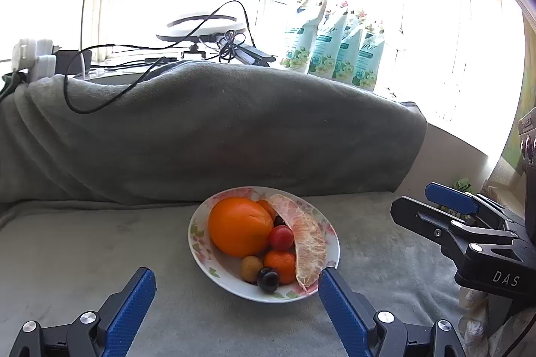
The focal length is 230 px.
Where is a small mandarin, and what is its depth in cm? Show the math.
Position in the image: (279, 260)
Endpoints: (278, 251), (279, 284)
Apparent span = sqrt((279 - 278)^2 + (284 - 251)^2) = 33 px
Physical span ≈ 3.3 cm
Depth = focal length * physical span / apparent span = 230 * 3.3 / 33 = 23.0 cm
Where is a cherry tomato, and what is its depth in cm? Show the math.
Position in the image: (281, 238)
Endpoints: (281, 225), (281, 251)
Apparent span = 251 - 225 = 26 px
Physical span ≈ 2.6 cm
Depth = focal length * physical span / apparent span = 230 * 2.6 / 26 = 23.0 cm
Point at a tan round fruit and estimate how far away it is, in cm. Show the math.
Position in the image: (251, 268)
Endpoints: (244, 280), (256, 256)
Apparent span = sqrt((256 - 244)^2 + (280 - 256)^2) = 27 px
Physical span ≈ 2.7 cm
Depth = focal length * physical span / apparent span = 230 * 2.7 / 27 = 23.0 cm
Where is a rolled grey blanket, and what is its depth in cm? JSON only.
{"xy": [204, 126], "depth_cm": 25.4}
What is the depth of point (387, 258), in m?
0.28
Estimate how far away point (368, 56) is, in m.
0.40
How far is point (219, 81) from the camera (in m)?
0.23
